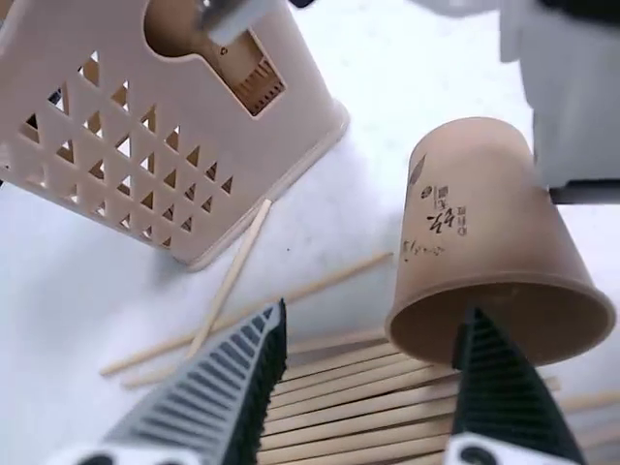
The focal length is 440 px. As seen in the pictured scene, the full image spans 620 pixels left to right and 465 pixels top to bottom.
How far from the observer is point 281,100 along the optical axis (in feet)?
0.784

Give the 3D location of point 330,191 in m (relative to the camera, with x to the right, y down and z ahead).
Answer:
(0.015, -0.019, 0.224)

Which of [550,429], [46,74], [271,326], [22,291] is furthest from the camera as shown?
[22,291]

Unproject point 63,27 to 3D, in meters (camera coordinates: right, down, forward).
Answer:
(-0.079, -0.067, 0.148)

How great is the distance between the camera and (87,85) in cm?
16.8

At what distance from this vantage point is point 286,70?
23.2 centimetres

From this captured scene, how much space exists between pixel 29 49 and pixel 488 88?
0.630 feet

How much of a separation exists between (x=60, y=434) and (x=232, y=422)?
227 millimetres

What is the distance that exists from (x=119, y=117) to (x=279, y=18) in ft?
0.285

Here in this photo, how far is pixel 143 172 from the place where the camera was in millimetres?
213

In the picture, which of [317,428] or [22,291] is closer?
[317,428]

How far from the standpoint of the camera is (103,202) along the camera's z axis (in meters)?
0.214

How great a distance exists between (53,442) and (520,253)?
27.0 centimetres

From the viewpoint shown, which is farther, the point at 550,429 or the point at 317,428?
the point at 317,428

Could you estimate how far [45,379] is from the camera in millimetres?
275

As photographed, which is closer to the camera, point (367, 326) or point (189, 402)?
point (189, 402)

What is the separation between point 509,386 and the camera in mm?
87

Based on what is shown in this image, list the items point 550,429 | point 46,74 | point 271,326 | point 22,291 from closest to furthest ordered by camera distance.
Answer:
point 550,429 → point 271,326 → point 46,74 → point 22,291

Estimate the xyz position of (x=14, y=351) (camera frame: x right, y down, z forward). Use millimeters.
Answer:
(-195, 84, 299)

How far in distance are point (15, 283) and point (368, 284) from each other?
265 mm

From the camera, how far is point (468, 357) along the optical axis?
9.8 cm

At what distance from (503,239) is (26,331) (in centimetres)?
30.5

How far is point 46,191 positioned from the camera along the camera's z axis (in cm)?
18.6
